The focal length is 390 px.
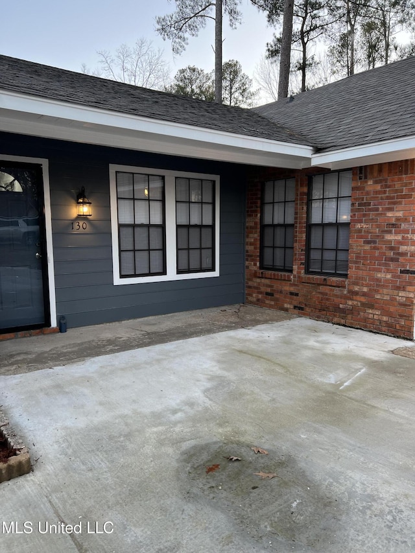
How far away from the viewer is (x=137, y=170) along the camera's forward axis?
573cm

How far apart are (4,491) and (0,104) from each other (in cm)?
305

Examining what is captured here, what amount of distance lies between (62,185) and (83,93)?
1267 millimetres

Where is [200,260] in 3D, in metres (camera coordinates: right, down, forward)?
(-0.13, -0.26, 6.59)

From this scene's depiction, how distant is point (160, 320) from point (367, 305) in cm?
295

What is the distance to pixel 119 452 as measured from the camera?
92.7 inches

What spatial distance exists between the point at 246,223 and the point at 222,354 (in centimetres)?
339

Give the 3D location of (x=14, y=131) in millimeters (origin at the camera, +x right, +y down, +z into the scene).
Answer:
(-1990, -1492, 3996)

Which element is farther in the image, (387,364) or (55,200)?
(55,200)

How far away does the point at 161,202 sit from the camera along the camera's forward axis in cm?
604

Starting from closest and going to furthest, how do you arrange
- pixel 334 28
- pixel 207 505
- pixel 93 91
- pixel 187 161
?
pixel 207 505 → pixel 93 91 → pixel 187 161 → pixel 334 28

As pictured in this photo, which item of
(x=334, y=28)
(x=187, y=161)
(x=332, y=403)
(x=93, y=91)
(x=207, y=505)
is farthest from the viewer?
(x=334, y=28)

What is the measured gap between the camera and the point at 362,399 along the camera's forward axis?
312cm

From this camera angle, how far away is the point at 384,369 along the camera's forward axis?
3777 millimetres

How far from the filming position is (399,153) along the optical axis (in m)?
4.48

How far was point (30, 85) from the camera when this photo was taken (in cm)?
382

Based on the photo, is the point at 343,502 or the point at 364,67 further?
the point at 364,67

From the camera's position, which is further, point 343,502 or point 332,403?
point 332,403

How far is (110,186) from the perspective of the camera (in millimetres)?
5508

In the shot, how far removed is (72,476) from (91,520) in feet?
1.25

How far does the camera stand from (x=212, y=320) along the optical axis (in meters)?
5.86

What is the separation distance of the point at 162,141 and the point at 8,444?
369cm

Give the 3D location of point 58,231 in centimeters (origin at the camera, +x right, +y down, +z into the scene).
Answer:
(-198, -60, 513)
